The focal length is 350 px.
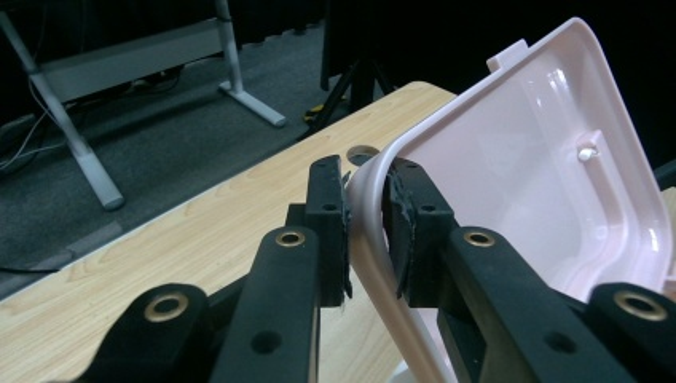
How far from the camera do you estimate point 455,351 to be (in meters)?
0.07

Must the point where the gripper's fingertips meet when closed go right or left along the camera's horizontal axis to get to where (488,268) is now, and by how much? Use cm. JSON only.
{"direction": "right", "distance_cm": 2.0}

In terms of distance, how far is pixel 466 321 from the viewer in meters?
0.08

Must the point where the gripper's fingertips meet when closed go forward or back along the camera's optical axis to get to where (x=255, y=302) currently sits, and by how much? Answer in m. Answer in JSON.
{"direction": "back", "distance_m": 0.055}

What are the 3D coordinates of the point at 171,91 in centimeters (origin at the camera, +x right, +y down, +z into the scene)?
(-88.2, -52.9, 182.1)

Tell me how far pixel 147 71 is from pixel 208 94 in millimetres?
364

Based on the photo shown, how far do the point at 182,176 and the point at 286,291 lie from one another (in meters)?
1.46

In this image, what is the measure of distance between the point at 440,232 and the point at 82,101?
207.0 centimetres

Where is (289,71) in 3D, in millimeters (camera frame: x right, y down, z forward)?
(-285, -704, 2015)

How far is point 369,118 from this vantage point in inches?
21.28

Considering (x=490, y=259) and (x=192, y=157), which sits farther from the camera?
(x=192, y=157)

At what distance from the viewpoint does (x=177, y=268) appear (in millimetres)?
341

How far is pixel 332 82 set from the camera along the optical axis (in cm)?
169.1

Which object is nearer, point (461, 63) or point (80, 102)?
point (461, 63)

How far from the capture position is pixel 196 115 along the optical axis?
1672 millimetres

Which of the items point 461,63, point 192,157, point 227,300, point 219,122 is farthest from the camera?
point 219,122

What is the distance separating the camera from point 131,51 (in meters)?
1.40

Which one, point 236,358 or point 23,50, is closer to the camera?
point 236,358

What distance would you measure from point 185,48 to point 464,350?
1730 mm

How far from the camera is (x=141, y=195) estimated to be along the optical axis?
4.274 feet

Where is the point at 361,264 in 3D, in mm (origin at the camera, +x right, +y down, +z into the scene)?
(7, 22, 104)

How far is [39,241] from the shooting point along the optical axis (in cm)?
113.7

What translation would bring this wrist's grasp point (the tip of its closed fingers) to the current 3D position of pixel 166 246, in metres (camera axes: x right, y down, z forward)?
(-0.188, 0.049, 0.246)

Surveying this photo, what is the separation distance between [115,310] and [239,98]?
1537 mm

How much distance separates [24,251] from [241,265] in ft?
3.92

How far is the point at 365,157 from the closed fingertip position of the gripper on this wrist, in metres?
0.36

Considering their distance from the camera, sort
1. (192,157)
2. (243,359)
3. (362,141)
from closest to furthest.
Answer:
(243,359), (362,141), (192,157)
